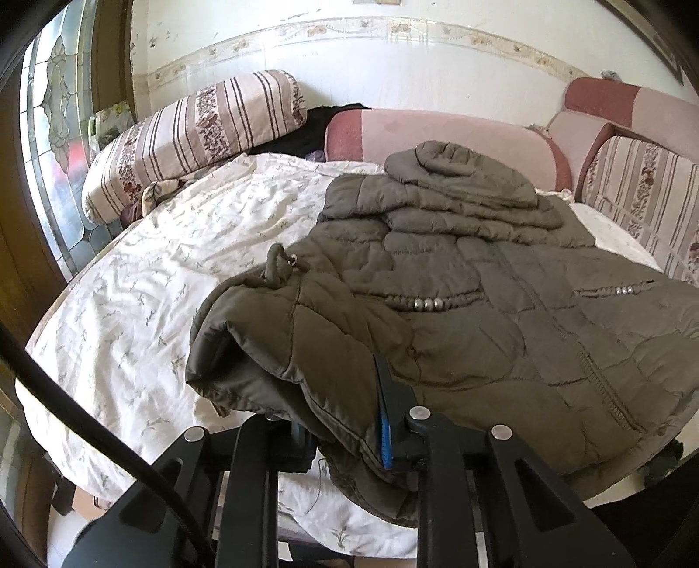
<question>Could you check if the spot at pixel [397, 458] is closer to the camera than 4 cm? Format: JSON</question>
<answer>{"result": false}</answer>
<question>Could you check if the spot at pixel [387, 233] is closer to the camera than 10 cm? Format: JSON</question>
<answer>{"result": false}</answer>
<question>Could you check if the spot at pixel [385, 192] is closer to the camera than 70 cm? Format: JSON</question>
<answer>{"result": true}</answer>
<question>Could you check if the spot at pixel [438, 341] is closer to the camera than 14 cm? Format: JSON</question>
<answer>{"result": false}</answer>
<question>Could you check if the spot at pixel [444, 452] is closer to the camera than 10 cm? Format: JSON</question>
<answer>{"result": true}</answer>
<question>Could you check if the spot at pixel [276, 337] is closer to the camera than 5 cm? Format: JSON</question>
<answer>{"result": false}</answer>
